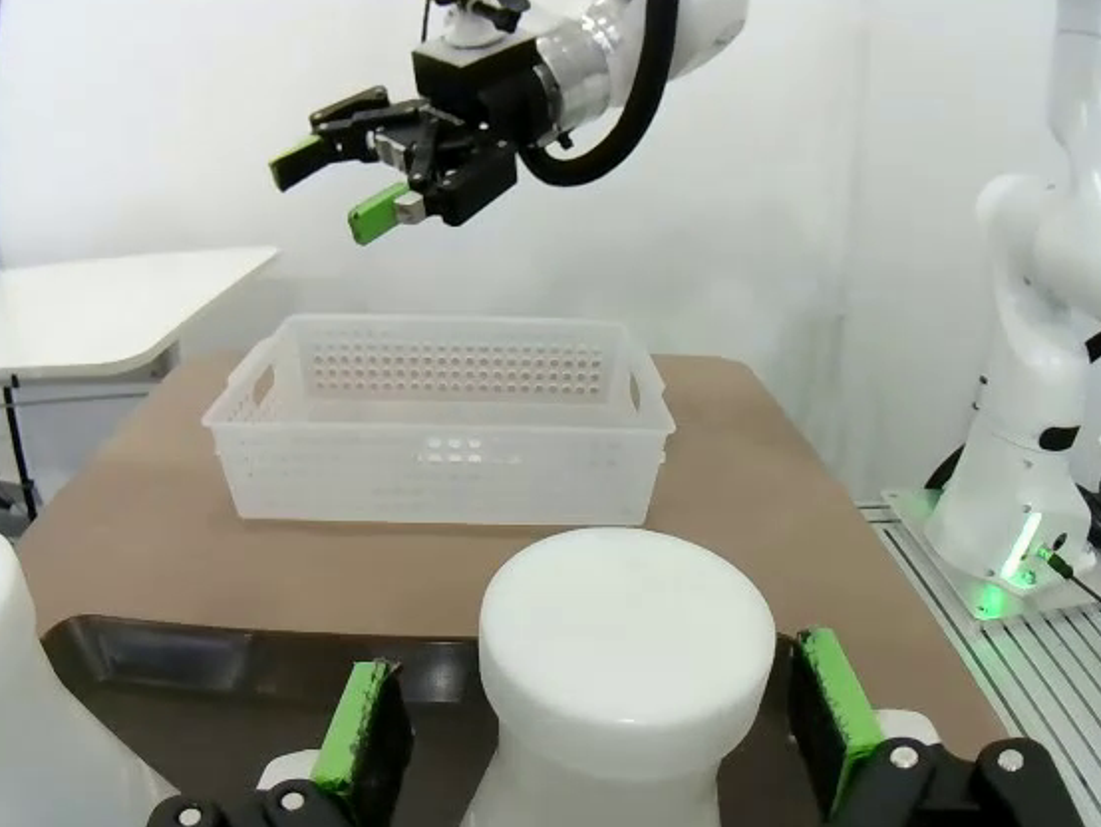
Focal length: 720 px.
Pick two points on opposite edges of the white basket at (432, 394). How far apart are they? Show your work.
Actual size ~ 29.2 cm
Edges: (207, 415), (672, 425)
Size in the image = sqrt((672 - 207)**2 + (425 - 415)**2) = 465 px
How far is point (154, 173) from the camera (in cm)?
122.9
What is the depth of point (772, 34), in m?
1.144
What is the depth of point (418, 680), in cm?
31.5
